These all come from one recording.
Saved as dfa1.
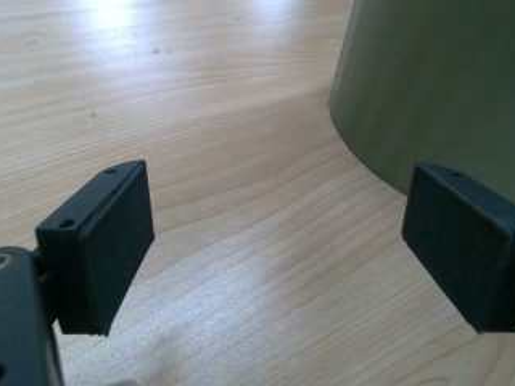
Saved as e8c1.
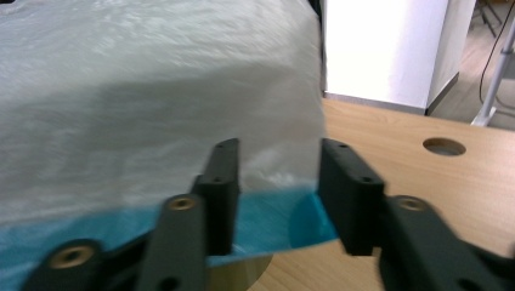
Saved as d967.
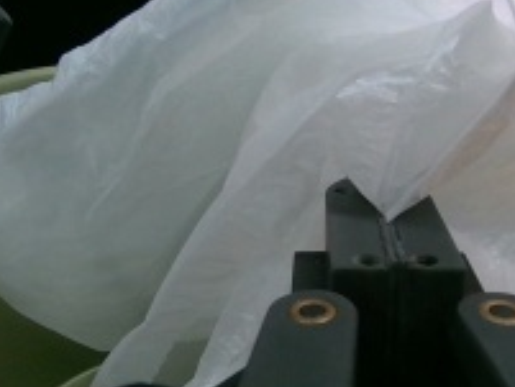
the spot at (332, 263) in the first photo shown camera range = 16.8 cm
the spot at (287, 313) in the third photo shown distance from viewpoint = 6.9 cm
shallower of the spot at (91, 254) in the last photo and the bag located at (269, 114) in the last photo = The bag located at (269, 114) in the last photo
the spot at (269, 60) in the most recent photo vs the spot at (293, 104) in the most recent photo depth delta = 2.6 cm
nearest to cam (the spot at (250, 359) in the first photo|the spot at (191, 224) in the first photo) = The spot at (250, 359) in the first photo
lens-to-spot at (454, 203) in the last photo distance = 11.3 cm
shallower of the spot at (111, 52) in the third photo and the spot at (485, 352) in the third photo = The spot at (485, 352) in the third photo
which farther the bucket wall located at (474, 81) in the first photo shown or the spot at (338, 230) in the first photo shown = The spot at (338, 230) in the first photo shown
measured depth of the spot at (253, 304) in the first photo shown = 15.1 cm
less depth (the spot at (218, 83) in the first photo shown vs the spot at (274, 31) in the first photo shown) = The spot at (218, 83) in the first photo shown
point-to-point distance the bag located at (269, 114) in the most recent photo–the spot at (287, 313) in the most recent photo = 6.7 cm
